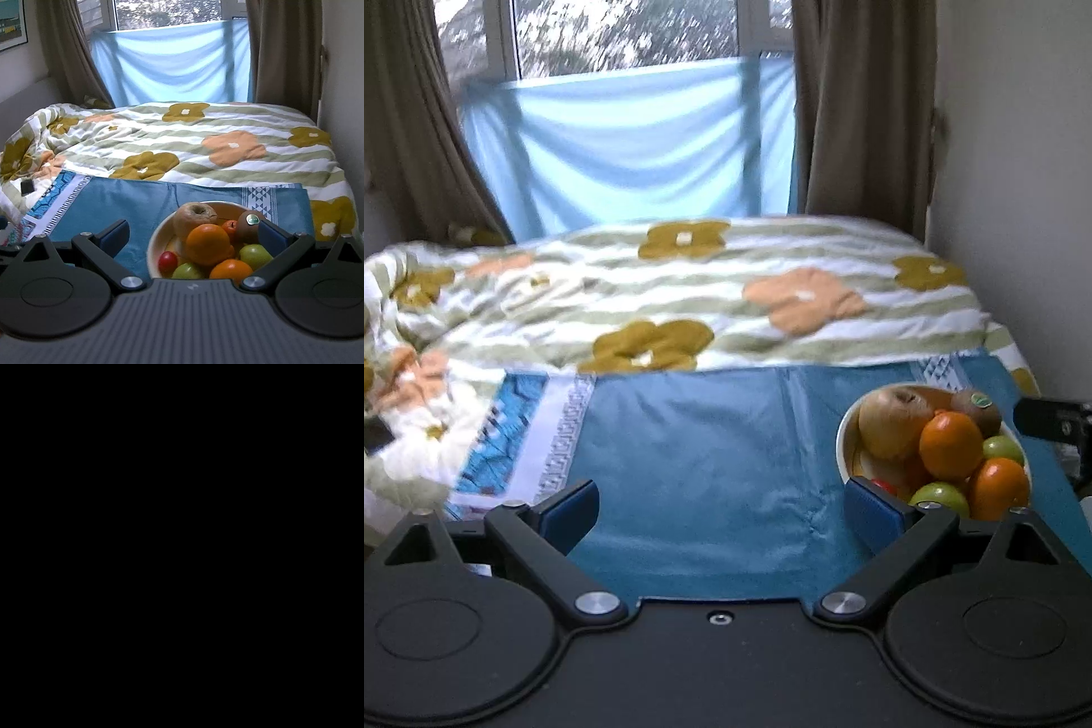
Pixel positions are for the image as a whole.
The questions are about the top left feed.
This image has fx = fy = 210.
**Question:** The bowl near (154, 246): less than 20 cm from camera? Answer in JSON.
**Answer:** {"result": false}

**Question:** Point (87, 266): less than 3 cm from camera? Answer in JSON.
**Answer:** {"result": false}

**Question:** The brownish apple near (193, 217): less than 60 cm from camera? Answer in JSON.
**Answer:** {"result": true}

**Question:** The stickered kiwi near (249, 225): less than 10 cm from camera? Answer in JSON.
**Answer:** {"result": false}

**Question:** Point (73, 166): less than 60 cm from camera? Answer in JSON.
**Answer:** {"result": false}

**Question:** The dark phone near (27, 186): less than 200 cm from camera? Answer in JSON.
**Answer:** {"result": true}

